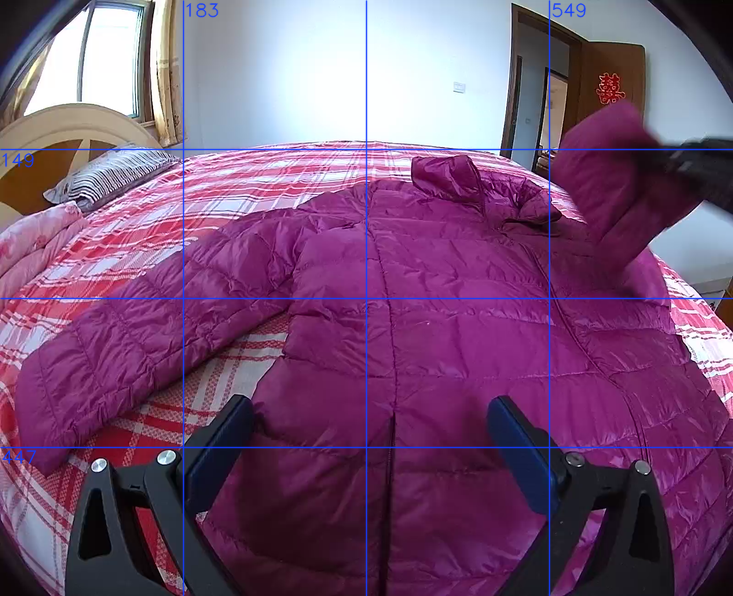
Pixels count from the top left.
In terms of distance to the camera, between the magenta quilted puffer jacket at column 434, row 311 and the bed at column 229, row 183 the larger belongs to the bed.
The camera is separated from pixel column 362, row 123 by 177 cm.
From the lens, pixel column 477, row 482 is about 10 cm away.
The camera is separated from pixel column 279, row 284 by 21 cm.
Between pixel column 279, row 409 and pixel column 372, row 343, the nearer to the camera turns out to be pixel column 279, row 409.
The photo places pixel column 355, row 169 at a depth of 57 cm.
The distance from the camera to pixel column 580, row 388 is 13 cm.
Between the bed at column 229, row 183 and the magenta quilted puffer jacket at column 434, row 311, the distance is 57 cm.
